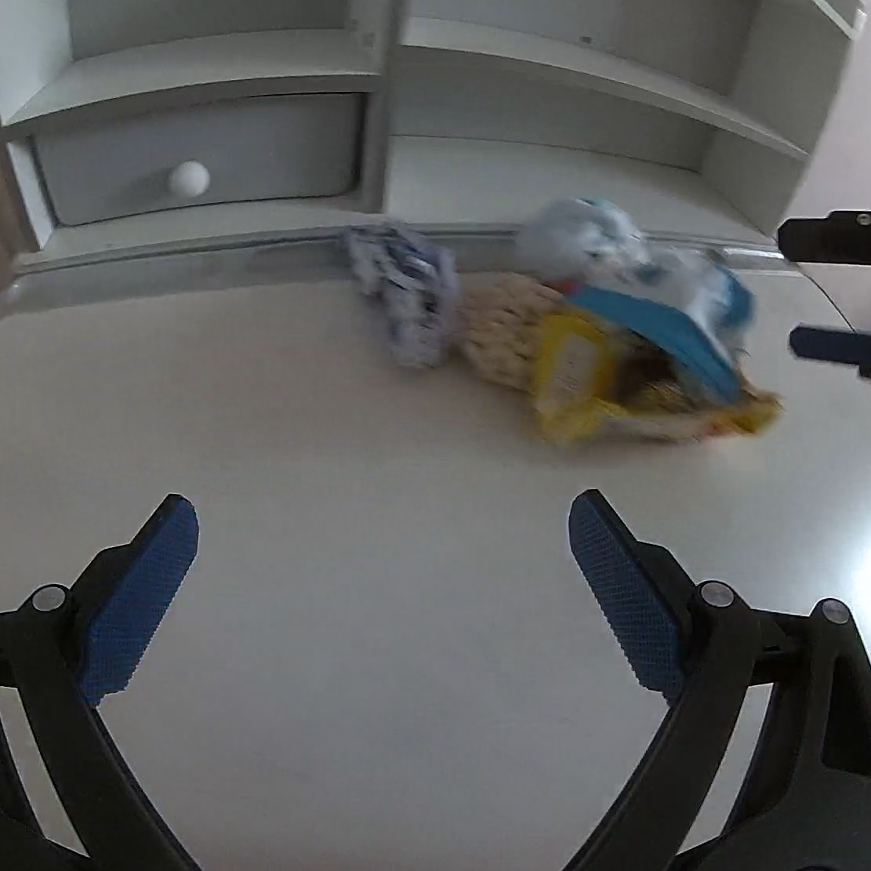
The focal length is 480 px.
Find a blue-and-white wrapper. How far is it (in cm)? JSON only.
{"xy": [683, 319], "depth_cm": 15.8}
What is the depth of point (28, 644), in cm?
5.0
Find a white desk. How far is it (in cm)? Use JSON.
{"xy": [346, 562], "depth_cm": 17.9}
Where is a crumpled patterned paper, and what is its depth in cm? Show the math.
Location: (404, 292)
Edges: (379, 300), (459, 279)
Apparent size = √((459 − 379)² + (300 − 279)²) = 83 px
True size ≈ 4.5 cm
Depth = focal length × true size ÷ apparent size = 480 × 4.5 ÷ 83 = 26.0 cm
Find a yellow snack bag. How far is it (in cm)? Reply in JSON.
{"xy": [604, 382], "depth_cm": 19.8}
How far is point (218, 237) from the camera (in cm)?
30.2
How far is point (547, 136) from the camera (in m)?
0.46
